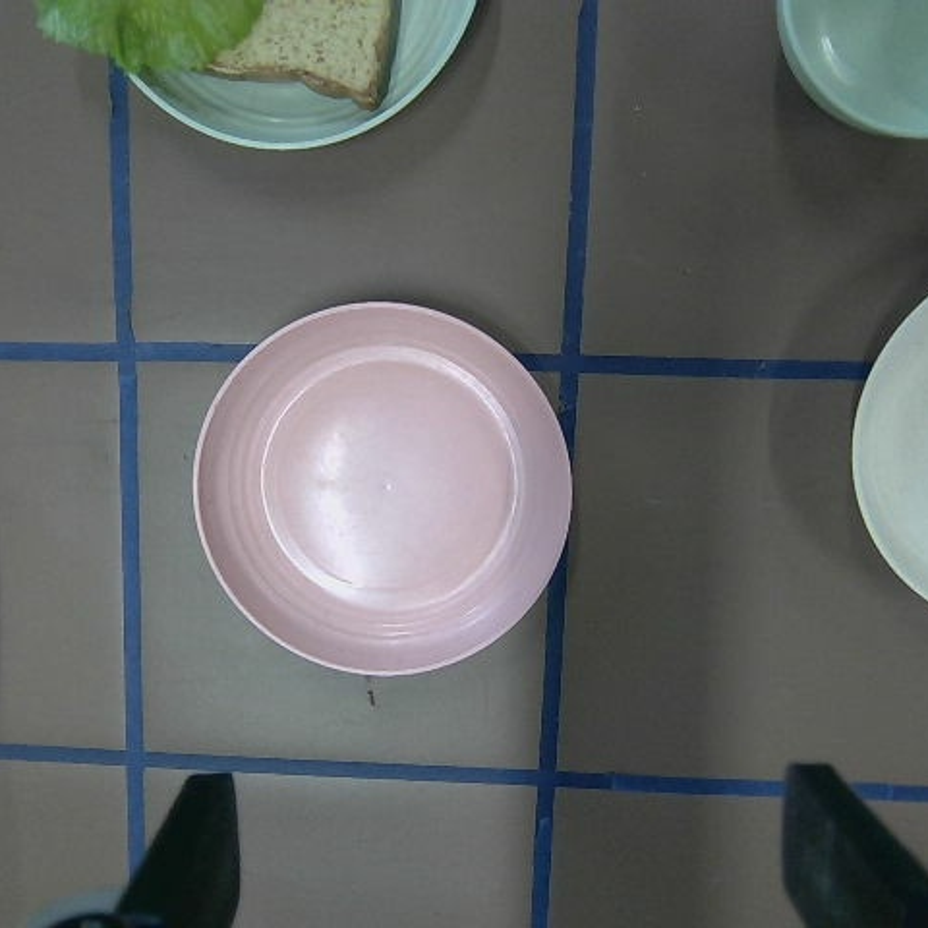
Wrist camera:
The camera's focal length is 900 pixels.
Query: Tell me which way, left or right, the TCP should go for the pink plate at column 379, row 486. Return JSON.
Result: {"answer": "left"}
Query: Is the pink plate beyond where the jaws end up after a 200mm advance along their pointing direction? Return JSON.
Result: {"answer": true}
